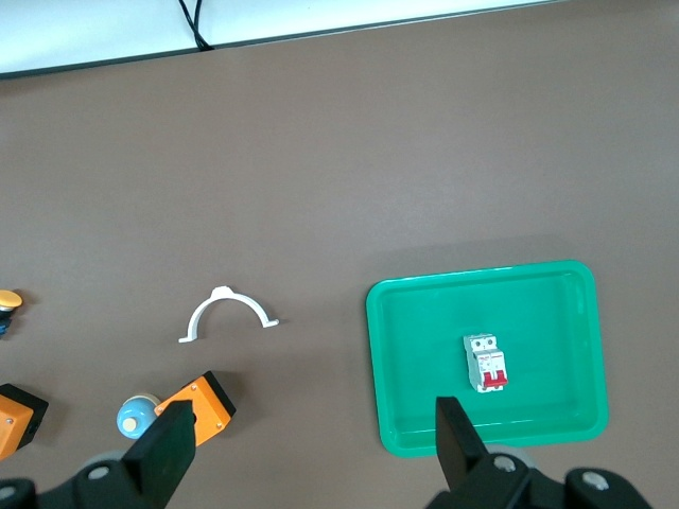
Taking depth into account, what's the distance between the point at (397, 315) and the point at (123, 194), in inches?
roughly 18.2 in
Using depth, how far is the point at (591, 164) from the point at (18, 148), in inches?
roughly 34.8 in
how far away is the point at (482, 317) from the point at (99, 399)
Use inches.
roughly 23.8 in
